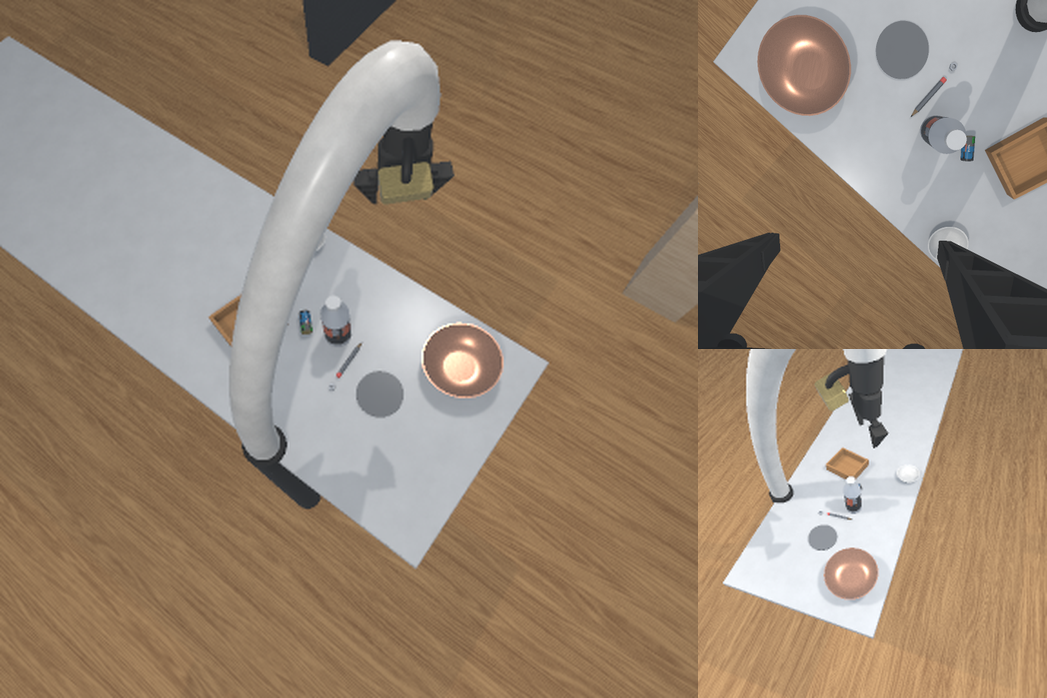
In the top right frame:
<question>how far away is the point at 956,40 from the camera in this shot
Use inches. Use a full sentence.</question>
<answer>The picture puts the point at 956,40 at a depth of 18.6in.</answer>
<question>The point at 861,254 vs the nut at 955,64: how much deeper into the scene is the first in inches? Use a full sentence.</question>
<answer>Compared with the nut at 955,64, the point at 861,254 is farther from the lens by 39.5in.</answer>
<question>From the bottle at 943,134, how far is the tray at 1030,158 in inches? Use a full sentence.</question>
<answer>Going straight from the bottle at 943,134 to the tray at 1030,158 covers 10.5in.</answer>
